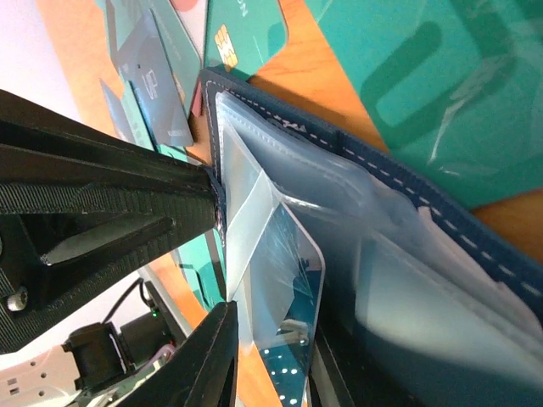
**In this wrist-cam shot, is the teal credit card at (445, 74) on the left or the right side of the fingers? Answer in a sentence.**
To line up with the teal credit card at (445, 74), the gripper must shift right.

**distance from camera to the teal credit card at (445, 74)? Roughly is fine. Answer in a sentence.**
The teal credit card at (445, 74) appears at a camera distance of 5 cm.

